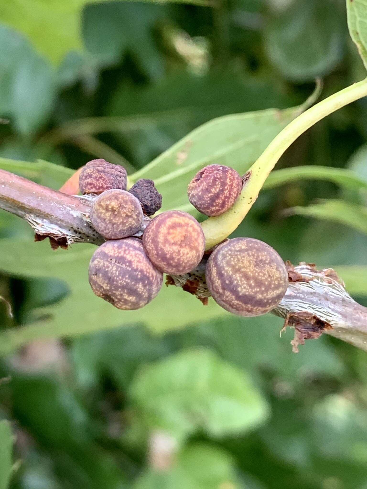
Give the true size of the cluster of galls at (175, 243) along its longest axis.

1.5 cm.

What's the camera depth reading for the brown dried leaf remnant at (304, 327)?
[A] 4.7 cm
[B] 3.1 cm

[A] 4.7 cm

